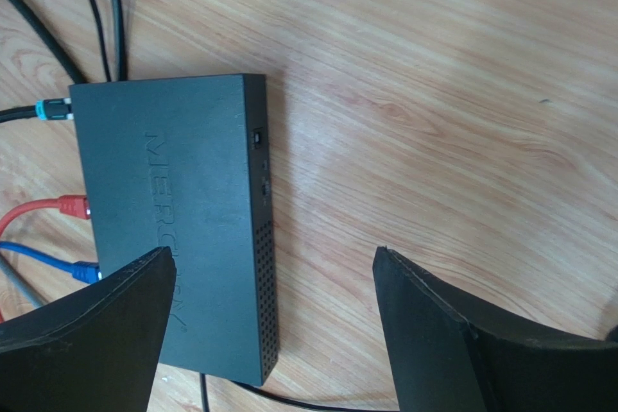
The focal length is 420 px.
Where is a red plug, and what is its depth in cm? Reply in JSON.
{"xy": [74, 206], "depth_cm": 24.6}
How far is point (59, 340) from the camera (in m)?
0.072
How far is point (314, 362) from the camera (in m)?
0.235
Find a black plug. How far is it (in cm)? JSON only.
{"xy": [52, 109], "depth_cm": 22.8}
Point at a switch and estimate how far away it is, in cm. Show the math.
Pixel: (168, 210)
Edge pixels: (167, 79), (184, 368)
Size in the image = sqrt((184 - 167)^2 + (368 - 79)^2) = 289 px
Real size: about 15.7 cm
Distance from the camera = focal length * real size / size in the image = 420 * 15.7 / 289 = 22.8 cm
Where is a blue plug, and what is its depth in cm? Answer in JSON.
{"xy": [86, 267], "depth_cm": 25.9}
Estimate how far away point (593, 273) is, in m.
0.165
